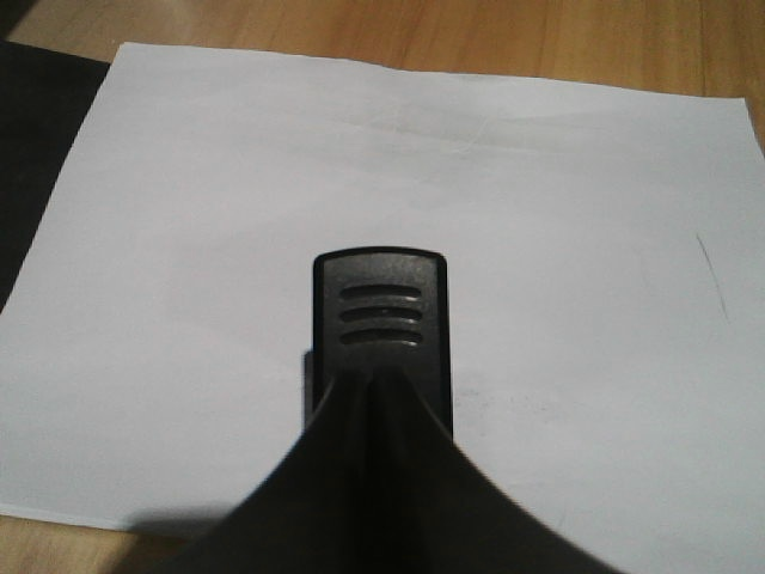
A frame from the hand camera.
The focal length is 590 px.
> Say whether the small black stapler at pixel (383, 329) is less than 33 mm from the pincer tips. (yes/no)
Yes.
